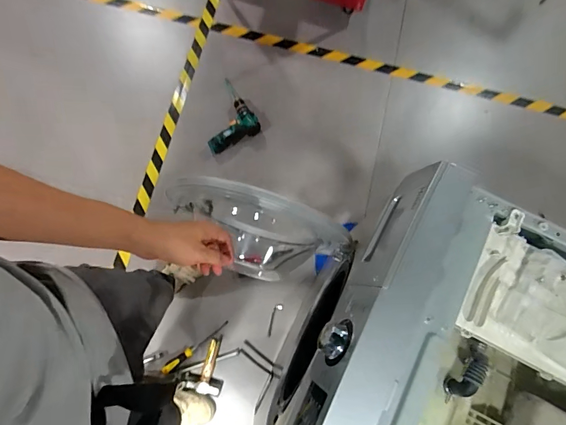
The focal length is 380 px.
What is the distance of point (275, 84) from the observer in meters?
1.465

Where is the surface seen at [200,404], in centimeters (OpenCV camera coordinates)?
(-25.1, 58.4, 115.2)

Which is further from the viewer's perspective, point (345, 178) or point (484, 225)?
point (345, 178)

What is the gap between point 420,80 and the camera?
4.957 ft

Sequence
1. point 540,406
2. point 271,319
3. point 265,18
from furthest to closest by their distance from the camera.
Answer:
point 265,18, point 271,319, point 540,406

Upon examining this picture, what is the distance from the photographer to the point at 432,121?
1.480 m

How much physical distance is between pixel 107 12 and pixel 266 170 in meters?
0.981

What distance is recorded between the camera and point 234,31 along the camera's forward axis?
151.0cm

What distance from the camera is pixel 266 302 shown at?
1.268 m

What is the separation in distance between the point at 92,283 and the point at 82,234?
153 millimetres

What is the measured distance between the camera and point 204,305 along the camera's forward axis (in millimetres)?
1269

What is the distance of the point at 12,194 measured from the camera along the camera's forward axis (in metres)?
0.366

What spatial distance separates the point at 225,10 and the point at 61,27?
73.0 cm

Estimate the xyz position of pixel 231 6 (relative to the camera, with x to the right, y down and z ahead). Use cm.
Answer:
(-21.1, -84.9, 156.0)

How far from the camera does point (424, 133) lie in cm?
147.0

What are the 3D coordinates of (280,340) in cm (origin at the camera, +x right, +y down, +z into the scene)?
(-0.9, 41.6, 123.3)

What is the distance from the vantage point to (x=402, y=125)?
147.7cm

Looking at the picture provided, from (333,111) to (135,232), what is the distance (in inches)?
45.46

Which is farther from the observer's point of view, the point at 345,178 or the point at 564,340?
the point at 345,178

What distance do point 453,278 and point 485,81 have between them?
4.215ft

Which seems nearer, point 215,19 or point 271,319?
point 271,319

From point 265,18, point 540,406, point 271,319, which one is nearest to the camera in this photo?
point 540,406

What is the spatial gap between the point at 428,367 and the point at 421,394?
3.5 cm
